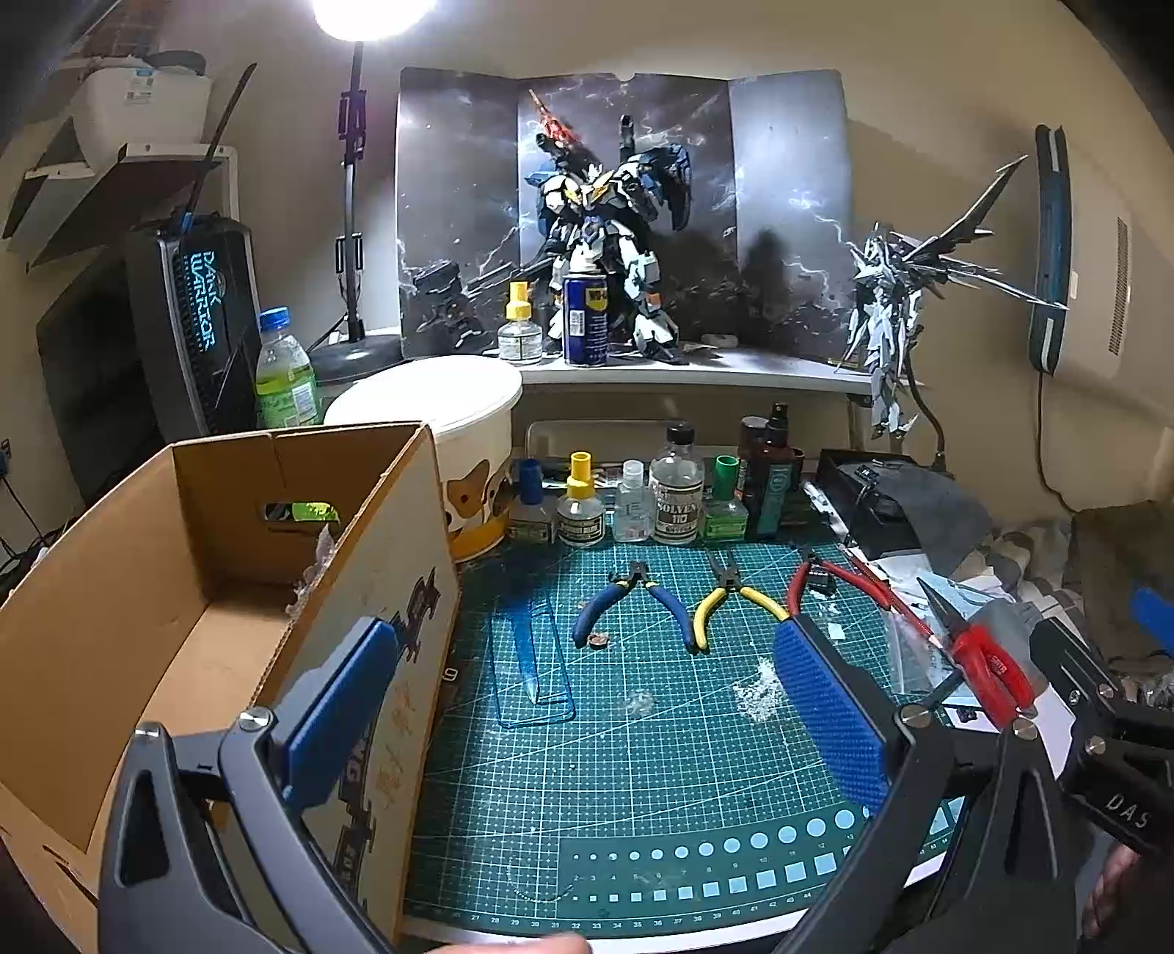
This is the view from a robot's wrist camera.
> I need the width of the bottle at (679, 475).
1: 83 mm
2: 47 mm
2
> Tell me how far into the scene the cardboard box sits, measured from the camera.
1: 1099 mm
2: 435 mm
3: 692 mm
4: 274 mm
4
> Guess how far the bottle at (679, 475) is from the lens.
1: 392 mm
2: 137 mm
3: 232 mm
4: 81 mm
1
